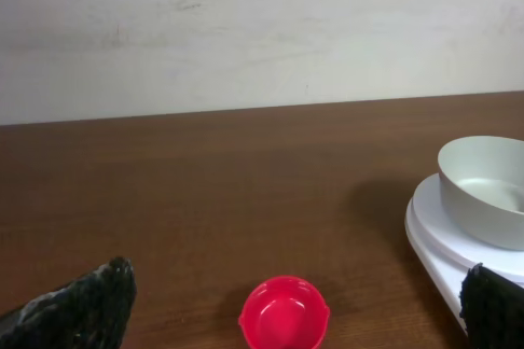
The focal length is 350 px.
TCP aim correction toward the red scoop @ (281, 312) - Left 16 millimeters; down 139 millimeters
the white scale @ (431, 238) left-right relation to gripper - Right
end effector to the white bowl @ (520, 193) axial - 209 millimeters
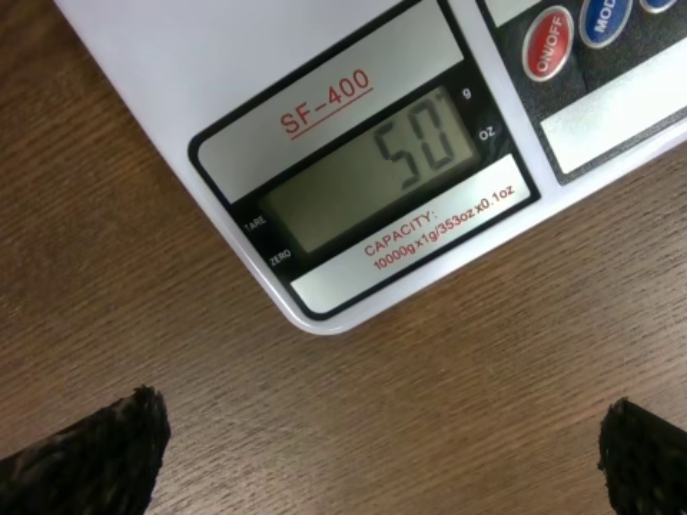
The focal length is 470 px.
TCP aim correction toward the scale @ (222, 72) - Left 37 millimeters; up 64 millimeters
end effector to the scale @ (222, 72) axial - 40 millimeters
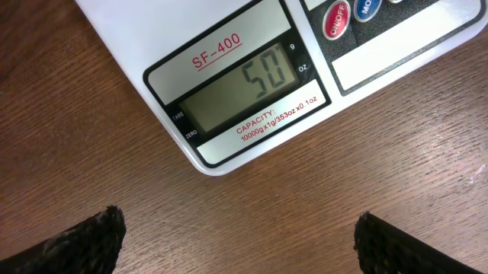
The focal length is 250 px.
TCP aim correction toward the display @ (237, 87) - Left 2 millimeters; up 44 millimeters
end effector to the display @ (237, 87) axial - 39 millimeters
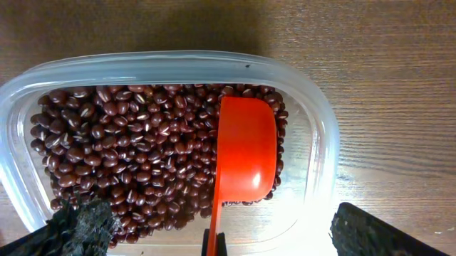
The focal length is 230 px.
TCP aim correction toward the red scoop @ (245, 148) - Right 9 millimeters; up 17 millimeters
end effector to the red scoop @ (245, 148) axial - 23 millimeters
